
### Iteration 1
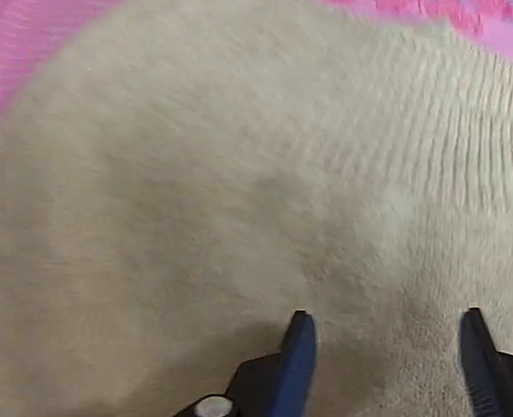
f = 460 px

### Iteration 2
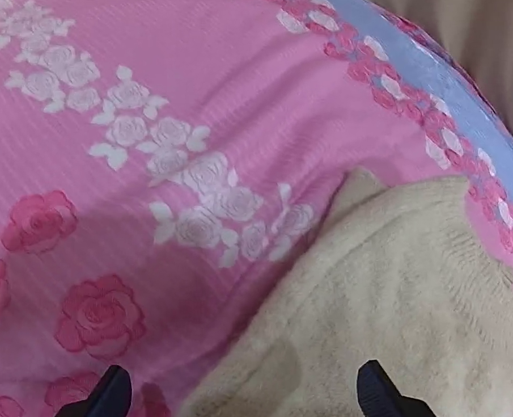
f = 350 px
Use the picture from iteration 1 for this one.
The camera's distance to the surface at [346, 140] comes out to 0.16 meters.
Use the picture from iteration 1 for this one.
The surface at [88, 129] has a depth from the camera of 0.16 meters.
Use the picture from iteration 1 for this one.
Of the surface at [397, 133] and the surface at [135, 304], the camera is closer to the surface at [135, 304].
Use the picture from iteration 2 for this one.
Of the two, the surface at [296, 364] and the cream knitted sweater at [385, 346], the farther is the cream knitted sweater at [385, 346].
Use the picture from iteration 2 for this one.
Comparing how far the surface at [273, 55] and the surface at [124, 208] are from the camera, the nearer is the surface at [124, 208].
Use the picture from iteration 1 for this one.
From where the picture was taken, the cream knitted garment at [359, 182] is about 0.15 meters away.
